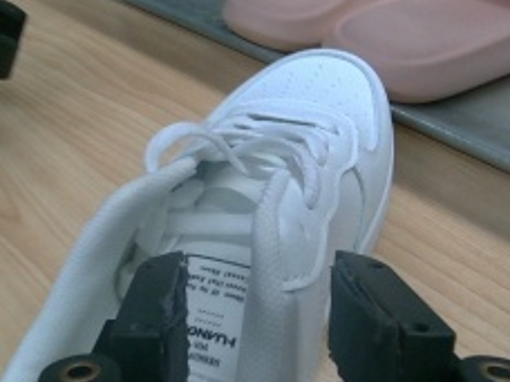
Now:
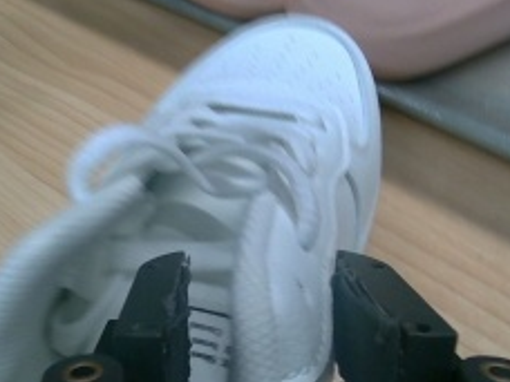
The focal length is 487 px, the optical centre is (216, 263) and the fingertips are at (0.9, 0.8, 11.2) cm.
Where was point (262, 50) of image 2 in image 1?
[296, 75]
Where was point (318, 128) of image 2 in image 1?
[332, 133]
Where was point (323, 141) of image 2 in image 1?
[335, 142]
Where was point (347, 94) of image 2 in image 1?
[362, 110]
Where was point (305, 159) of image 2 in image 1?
[318, 153]
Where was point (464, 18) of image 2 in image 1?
[473, 51]
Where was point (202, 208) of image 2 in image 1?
[237, 190]
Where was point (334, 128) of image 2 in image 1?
[345, 133]
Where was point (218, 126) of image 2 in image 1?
[254, 129]
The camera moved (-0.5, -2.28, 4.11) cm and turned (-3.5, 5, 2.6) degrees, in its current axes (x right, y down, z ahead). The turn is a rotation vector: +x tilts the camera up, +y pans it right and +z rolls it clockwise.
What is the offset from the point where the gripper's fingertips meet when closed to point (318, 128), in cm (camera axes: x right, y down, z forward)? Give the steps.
In image 1: (332, 133)
Lens distortion: small
Without the rotation = (332, 133) rotated by (3.5, -5, -2.6) degrees = (283, 99)
Disparity in x = 283 − 318 = -35 px
Pixels from centre = 283 − 216 = 67 px
Depth = (focal length × move right − pixels from centre × move ahead) ÷ disparity = (487 × (-0.5) − 67 × 4.11) ÷ (-35) = (-243.5 − 275.37) ÷ (-35) = -518.87 ÷ (-35) = 14.8 cm
Right of the camera = (x − centre x) × depth ÷ focal length = (318 − 216) × 14.8 ÷ 487 = 3.1 cm
Down from the camera = (y − centre y) × depth ÷ focal length = (128 − 263) × 14.8 ÷ 487 = -4.1 cm
Offset = (right, down, depth) − fingertips = (3.1, -4.1, 14.8) − (0.9, 0.8, 11.2) = (2.2, -4.9, 3.6) cm
Is that point where the fingertips would close? no
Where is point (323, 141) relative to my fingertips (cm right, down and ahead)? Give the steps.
In image 1: (335, 142)
Lens distortion: small
Without the rotation = (335, 142) rotated by (3.5, -5, -2.6) degrees = (286, 108)
Disparity in x = 286 − 323 = -37 px
Pixels from centre = 286 − 216 = 70 px
Depth = (focal length × move right − pixels from centre × move ahead) ÷ disparity = (487 × (-0.5) − 70 × 4.11) ÷ (-37) = (-243.5 − 287.7) ÷ (-37) = -531.2 ÷ (-37) = 14.4 cm
Right of the camera = (x − centre x) × depth ÷ focal length = (323 − 216) × 14.4 ÷ 487 = 3.2 cm
Down from the camera = (y − centre y) × depth ÷ focal length = (141 − 263) × 14.4 ÷ 487 = -3.6 cm
Offset = (right, down, depth) − fingertips = (3.2, -3.6, 14.4) − (0.9, 0.8, 11.2) = (2.3, -4.4, 3.2) cm
Is that point where the fingertips would close? no
